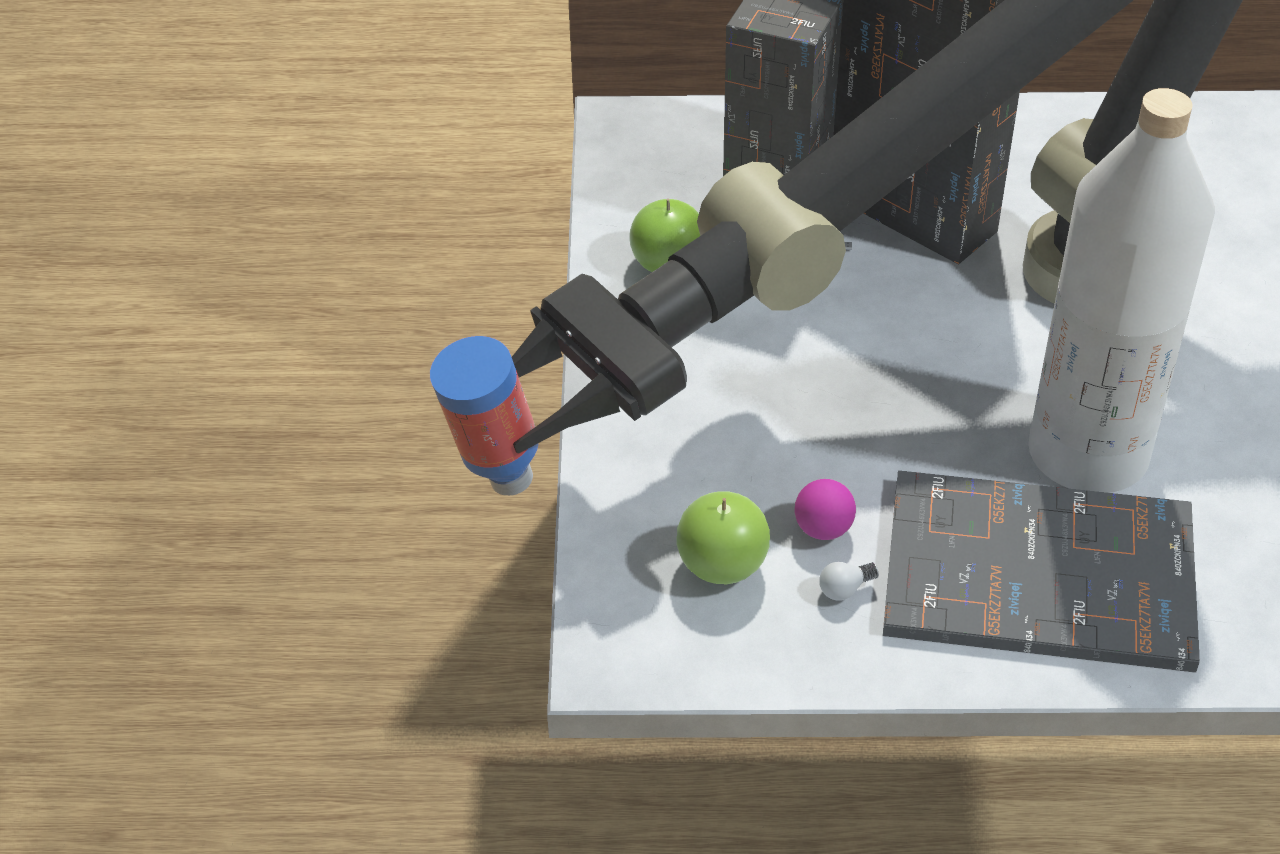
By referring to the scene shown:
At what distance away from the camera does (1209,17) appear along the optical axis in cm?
136.6

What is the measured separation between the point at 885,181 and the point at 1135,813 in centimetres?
88.8

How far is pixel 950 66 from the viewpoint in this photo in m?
1.316

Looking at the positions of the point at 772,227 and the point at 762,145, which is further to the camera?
the point at 762,145

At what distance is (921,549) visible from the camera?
4.355ft

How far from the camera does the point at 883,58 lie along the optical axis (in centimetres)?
147.7

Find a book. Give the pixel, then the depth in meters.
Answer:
(1043, 571), 1.312 meters

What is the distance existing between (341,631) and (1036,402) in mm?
981

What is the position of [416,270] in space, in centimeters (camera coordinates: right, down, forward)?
(-29.3, -20.5, 251.8)

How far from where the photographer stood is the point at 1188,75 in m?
1.394

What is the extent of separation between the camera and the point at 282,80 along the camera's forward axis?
110.70 inches

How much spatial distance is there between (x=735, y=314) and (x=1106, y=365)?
330 mm

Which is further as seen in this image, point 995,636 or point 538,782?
point 538,782

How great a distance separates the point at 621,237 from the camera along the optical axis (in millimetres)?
1578

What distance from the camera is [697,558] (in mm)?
1292

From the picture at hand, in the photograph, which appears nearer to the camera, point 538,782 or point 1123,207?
point 1123,207

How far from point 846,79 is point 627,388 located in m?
0.391

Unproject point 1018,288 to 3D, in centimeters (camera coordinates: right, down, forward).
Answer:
(30.1, -11.0, 152.9)
